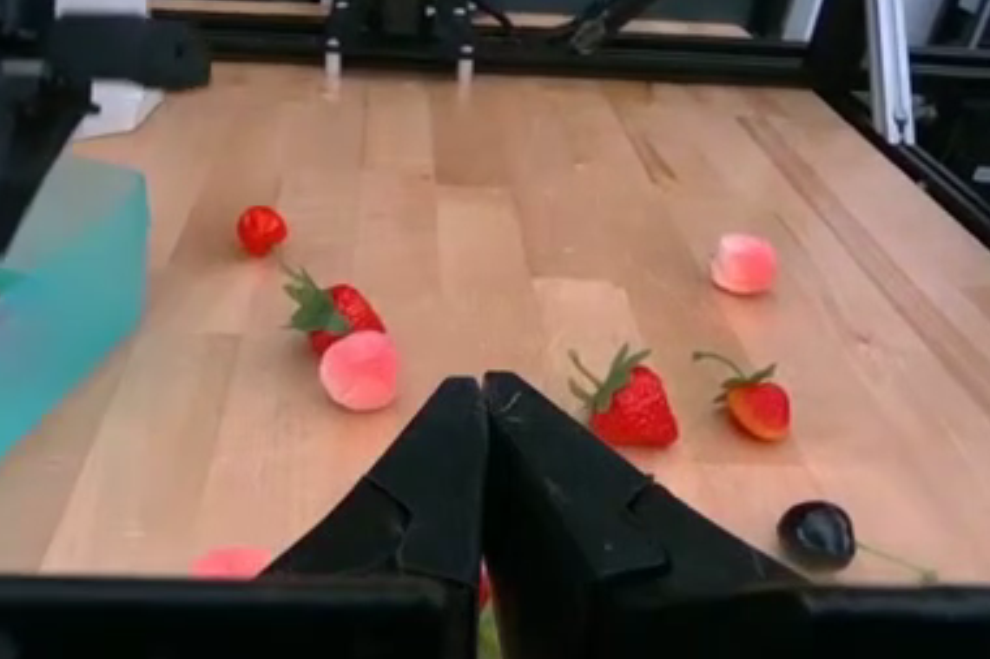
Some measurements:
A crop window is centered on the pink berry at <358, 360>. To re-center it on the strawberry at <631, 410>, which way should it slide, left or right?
right
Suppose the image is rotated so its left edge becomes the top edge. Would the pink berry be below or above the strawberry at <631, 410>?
above
